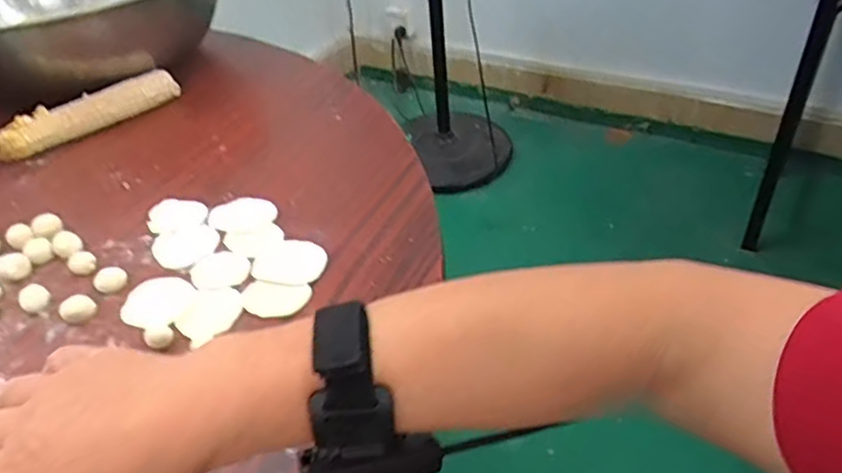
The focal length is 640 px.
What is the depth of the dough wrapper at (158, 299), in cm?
47.9
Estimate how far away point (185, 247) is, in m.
0.530
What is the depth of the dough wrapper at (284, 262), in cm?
50.9
